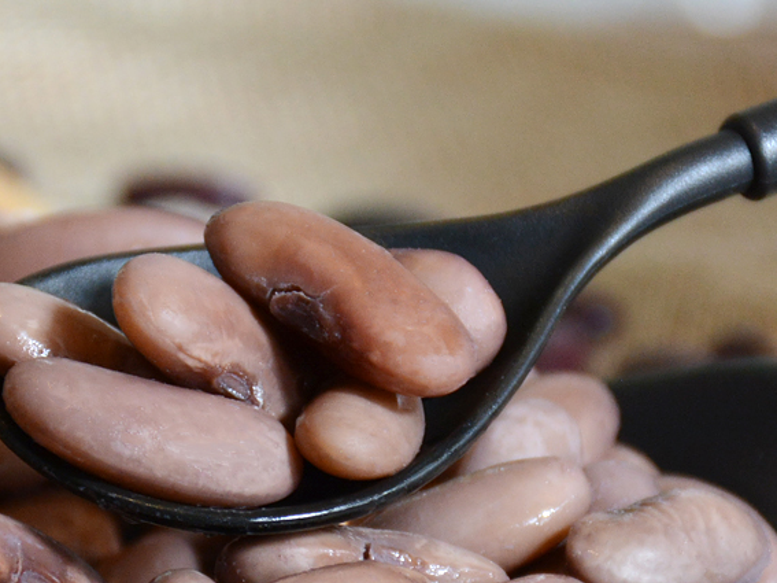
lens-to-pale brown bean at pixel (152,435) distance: 14 centimeters
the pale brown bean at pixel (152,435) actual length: 2 centimeters
